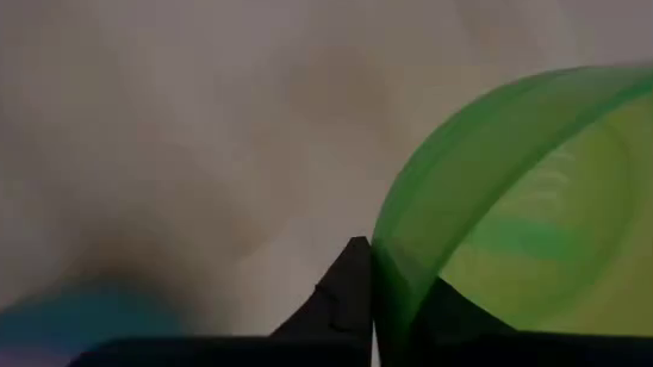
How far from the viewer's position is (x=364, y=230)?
233 millimetres

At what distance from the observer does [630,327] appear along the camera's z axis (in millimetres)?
121

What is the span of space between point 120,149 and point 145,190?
0.027m

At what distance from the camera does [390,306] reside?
3.01 inches

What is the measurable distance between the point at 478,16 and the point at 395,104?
57mm

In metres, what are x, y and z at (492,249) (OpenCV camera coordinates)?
(0.058, 0.023, 0.133)

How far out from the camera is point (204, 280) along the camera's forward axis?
0.830ft

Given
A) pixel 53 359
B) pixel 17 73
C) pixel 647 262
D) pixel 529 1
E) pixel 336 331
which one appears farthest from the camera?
pixel 17 73

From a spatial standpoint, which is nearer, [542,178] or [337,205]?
[542,178]

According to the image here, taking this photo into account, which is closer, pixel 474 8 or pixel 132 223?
pixel 474 8

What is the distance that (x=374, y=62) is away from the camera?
196 millimetres

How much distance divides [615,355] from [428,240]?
0.154 ft

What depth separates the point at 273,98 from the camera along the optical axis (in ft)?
0.674

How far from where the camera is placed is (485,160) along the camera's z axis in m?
0.081

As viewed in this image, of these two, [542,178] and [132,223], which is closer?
[542,178]

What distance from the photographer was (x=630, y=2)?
0.180 meters

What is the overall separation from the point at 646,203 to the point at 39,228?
0.309 metres

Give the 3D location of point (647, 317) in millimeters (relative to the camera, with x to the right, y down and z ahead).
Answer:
(102, 43, 120)

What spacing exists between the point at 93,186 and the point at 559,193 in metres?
0.240

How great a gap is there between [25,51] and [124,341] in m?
0.232

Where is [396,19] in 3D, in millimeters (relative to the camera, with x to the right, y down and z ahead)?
(34, -80, 188)

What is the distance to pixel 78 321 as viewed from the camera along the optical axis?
0.182 m

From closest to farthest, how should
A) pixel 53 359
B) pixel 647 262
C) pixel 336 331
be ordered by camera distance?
pixel 336 331, pixel 647 262, pixel 53 359
